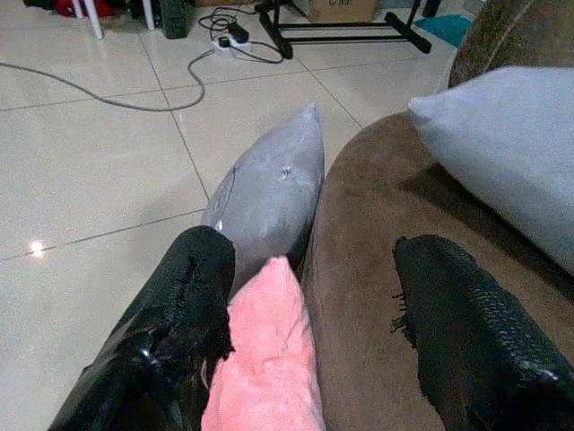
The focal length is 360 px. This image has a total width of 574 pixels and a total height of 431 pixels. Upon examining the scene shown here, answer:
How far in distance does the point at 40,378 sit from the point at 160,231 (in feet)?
1.169

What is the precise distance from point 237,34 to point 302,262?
1.236m

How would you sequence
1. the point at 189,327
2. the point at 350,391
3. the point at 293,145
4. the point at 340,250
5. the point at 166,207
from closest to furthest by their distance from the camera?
the point at 189,327
the point at 350,391
the point at 340,250
the point at 293,145
the point at 166,207

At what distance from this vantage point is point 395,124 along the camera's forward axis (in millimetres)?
543

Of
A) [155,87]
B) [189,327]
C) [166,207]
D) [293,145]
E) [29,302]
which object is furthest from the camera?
[155,87]

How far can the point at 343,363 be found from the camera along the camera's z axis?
314 mm

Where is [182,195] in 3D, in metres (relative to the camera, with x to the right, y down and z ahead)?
(-0.270, -0.049, 0.931)

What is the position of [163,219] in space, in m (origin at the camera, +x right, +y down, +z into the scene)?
(-0.301, 0.012, 0.879)

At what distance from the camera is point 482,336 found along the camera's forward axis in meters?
0.062

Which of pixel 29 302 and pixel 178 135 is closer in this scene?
pixel 29 302

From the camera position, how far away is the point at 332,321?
342mm

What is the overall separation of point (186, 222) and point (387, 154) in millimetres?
564

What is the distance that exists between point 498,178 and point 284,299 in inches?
9.09

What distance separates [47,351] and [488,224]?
0.748 metres

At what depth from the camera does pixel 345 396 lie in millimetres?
299

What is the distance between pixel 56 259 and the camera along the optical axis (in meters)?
0.789

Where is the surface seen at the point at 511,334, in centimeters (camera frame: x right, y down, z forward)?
(3.7, 2.0, 6.0)

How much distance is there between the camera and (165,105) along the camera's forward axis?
1.170 meters

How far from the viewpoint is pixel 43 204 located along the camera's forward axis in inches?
34.51

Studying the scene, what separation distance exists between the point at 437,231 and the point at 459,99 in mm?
126

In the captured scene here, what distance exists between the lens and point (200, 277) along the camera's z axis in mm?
74

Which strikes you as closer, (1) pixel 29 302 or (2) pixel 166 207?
(1) pixel 29 302
